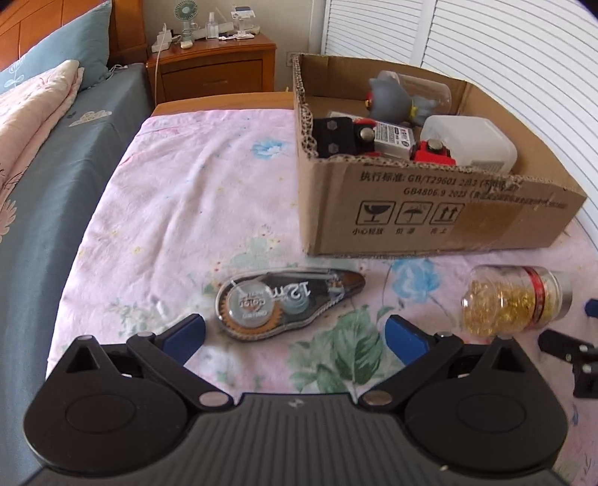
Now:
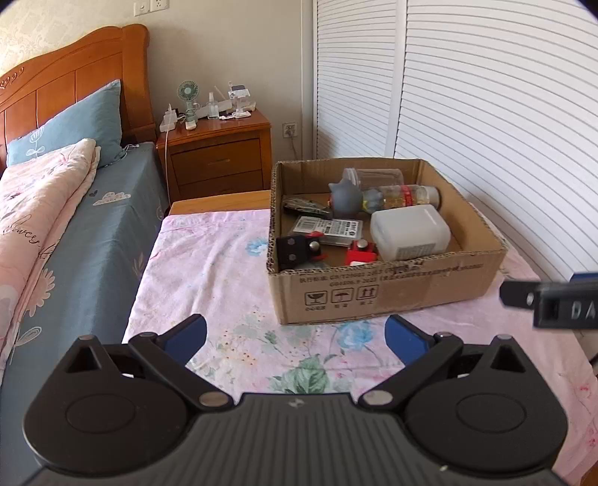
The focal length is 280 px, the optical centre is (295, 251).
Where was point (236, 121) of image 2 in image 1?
[237, 41]
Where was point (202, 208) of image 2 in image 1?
[193, 107]
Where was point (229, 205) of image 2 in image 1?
[229, 104]
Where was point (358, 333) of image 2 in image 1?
[420, 276]
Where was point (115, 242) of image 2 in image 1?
[87, 161]
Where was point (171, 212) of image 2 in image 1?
[153, 114]
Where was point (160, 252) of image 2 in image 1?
[132, 157]
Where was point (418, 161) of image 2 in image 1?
[463, 82]
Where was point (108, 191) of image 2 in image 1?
[88, 111]
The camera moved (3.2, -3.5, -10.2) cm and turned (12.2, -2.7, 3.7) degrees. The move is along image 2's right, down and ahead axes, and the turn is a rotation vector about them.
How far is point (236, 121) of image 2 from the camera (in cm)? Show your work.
Match in image 1: (237, 41)
Lens distortion: too large to triangulate
Estimated depth ≈ 107.8 cm
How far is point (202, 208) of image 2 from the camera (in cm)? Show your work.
Match in image 1: (193, 107)
Lens distortion: too large to triangulate
Estimated depth ≈ 45.2 cm
